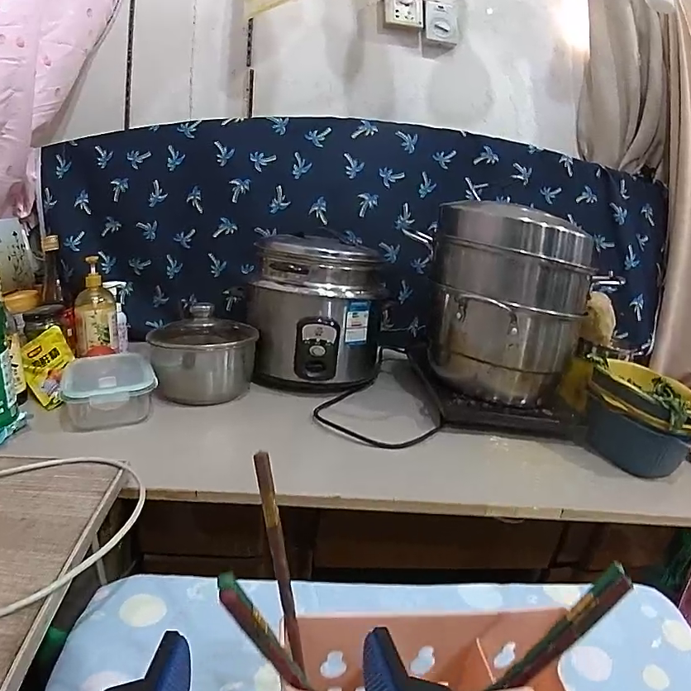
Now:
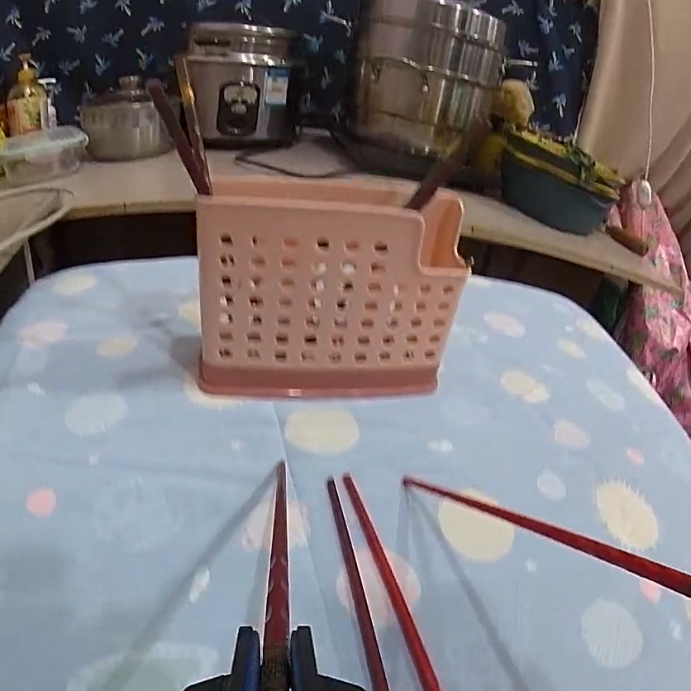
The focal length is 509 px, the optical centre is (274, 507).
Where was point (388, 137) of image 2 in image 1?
[472, 383]
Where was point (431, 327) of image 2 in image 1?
out of view
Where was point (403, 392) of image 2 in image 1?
out of view
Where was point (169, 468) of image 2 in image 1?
out of view
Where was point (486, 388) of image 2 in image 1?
out of view
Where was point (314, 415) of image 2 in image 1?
out of view
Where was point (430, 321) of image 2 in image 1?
out of view
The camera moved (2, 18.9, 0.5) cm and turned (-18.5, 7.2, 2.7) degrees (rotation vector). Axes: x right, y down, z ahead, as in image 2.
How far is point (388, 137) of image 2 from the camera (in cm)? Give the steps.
Same point in image 1: (472, 383)
Lens distortion: too large to triangulate
Depth by eye ≈ 69.9 cm
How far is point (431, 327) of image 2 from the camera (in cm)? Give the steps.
Same point in image 1: out of view, so can't triangulate
Depth by eye ≈ 34.0 cm
